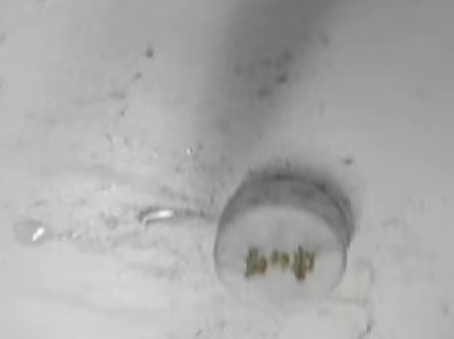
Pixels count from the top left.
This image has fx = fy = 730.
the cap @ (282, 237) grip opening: 29 mm
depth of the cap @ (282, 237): 156 mm
